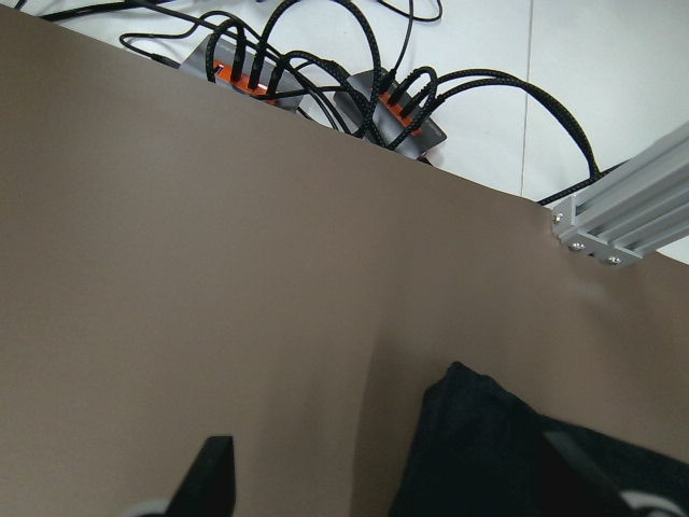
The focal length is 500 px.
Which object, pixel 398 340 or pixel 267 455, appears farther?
pixel 398 340

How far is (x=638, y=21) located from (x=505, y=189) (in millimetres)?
460

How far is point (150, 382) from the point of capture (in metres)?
0.257

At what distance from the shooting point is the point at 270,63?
0.413m

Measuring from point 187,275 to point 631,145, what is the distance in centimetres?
55.0

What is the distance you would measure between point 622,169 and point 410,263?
162mm

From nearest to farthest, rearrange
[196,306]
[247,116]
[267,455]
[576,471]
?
[576,471] → [267,455] → [196,306] → [247,116]

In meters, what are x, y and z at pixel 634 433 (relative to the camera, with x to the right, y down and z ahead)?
(0.196, 0.117, 0.339)

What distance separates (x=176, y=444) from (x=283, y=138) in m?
0.206

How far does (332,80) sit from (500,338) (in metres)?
0.269

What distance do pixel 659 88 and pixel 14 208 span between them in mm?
753

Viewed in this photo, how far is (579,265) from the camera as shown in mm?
393

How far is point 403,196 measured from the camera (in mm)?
363

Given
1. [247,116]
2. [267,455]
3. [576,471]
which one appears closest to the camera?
[576,471]

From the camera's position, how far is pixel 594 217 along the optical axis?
0.363 m

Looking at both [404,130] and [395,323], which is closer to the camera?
[395,323]

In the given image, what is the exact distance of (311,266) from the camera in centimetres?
31.6

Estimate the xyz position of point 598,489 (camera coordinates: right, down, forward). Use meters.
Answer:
(0.057, 0.051, 0.112)

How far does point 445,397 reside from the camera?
30.7cm

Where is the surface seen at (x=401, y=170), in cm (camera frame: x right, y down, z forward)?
(4.1, -6.7, 37.1)

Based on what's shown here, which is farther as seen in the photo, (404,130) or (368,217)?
(404,130)

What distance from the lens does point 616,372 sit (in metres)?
0.358

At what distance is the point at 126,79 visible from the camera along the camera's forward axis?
323 mm
